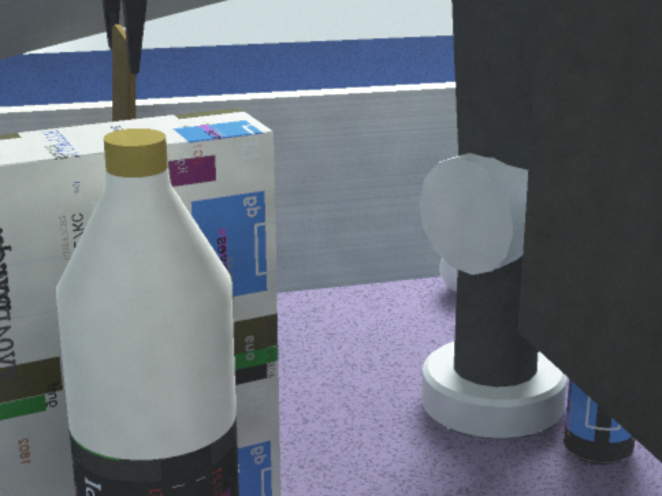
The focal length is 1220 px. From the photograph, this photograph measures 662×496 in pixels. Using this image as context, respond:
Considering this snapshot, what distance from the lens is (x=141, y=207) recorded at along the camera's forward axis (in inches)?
23.60

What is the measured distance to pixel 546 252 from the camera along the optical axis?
0.820 metres

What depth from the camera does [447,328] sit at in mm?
1115

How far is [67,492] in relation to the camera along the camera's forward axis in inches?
29.84

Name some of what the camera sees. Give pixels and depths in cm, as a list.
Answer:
- bottle [151, 398]: 61.0 cm

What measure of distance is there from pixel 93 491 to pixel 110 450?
3.2 centimetres

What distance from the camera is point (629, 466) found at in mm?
897

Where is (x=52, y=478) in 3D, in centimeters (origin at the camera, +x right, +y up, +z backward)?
(-16.8, -14.0, -75.0)

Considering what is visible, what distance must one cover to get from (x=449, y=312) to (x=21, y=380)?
1.699 ft

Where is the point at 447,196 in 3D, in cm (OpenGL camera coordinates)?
(8.5, 3.8, -89.2)

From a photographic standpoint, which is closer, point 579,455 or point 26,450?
point 26,450

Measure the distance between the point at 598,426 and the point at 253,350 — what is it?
27.3 centimetres

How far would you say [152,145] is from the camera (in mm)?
595

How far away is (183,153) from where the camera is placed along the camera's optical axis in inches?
28.08

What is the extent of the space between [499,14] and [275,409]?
1.016 feet

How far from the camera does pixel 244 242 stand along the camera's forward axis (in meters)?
0.750
